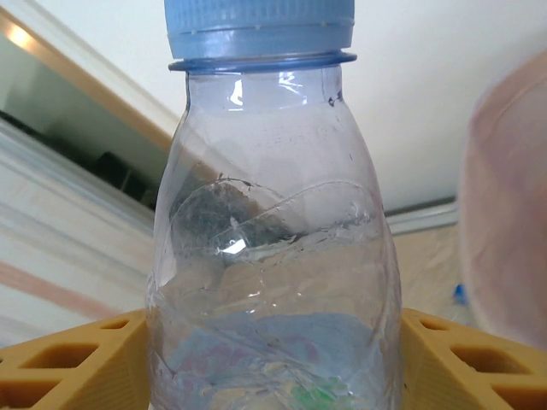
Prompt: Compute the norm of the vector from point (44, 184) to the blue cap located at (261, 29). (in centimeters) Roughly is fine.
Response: Approx. 84 centimeters

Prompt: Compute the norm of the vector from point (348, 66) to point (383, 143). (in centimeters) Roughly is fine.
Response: Approx. 16 centimeters

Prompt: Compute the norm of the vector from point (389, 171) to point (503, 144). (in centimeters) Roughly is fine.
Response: Approx. 38 centimeters

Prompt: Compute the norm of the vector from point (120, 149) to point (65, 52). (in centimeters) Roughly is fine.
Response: Approx. 312 centimeters

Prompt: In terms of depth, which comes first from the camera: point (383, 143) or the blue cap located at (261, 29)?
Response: The blue cap located at (261, 29)

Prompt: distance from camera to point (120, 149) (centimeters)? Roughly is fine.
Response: Approx. 344 centimeters

